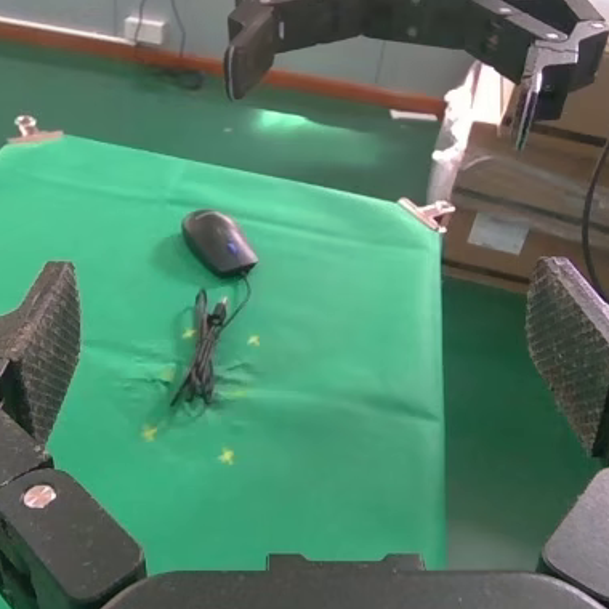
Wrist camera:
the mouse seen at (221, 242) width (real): 5.9 centimetres
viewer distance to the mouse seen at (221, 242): 76.1 centimetres
